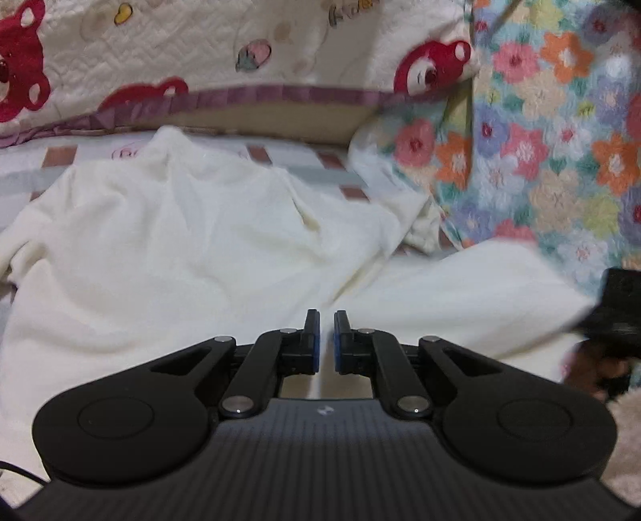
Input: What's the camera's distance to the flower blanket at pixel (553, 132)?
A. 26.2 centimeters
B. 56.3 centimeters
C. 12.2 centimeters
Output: B
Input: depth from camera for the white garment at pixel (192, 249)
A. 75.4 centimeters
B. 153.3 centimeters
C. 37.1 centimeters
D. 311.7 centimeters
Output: C
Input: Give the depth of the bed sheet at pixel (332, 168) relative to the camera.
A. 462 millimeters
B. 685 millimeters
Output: B
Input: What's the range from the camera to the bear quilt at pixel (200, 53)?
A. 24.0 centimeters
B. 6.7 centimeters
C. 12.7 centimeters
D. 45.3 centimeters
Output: D
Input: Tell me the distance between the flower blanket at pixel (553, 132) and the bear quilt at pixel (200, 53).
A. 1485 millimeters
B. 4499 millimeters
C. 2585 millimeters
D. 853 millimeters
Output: D
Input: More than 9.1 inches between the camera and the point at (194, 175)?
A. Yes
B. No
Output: A
